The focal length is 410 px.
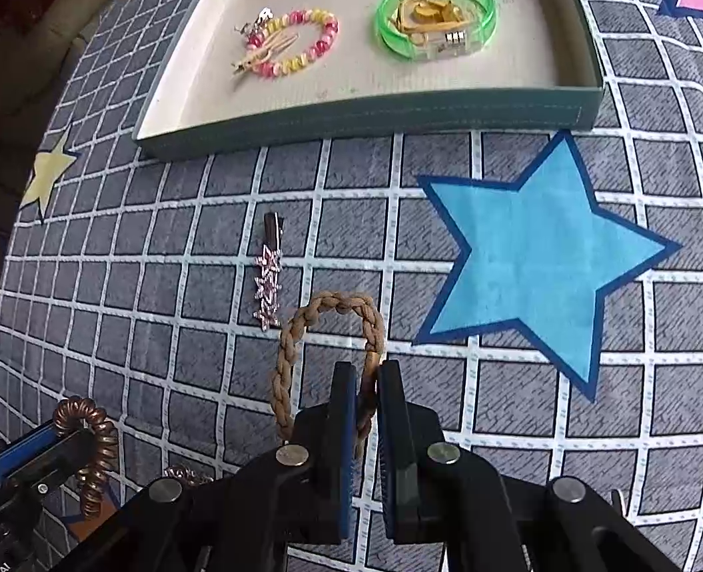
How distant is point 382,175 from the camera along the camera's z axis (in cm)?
21.4

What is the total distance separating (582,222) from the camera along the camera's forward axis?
0.17 metres

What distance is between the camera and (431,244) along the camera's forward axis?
0.20 metres

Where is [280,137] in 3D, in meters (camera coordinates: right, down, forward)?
(-0.043, -0.088, 0.231)

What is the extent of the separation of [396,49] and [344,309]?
173mm

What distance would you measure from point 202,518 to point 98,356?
0.826 ft

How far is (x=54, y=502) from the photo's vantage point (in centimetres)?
25.0

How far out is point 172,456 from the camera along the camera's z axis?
218 millimetres

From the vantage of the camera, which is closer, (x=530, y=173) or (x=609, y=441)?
(x=609, y=441)

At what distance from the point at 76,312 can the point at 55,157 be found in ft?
0.69

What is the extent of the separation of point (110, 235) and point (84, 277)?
1.68 inches

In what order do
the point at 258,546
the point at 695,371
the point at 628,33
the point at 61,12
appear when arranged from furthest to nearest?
the point at 61,12 → the point at 628,33 → the point at 695,371 → the point at 258,546

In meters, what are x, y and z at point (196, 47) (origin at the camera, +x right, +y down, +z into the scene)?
(-0.132, -0.199, 0.285)

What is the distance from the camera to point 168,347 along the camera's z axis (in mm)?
235

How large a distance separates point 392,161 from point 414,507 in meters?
0.18

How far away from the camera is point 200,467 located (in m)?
0.21

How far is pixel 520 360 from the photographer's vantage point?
0.17 metres

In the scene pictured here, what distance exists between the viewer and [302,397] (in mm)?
201

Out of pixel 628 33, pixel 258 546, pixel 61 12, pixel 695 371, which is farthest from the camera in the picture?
pixel 61 12

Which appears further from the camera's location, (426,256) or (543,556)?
(426,256)

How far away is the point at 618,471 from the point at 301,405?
0.519 ft

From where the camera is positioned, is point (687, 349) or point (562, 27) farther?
point (562, 27)

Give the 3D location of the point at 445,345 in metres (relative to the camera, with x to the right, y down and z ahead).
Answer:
(0.043, 0.028, 0.184)
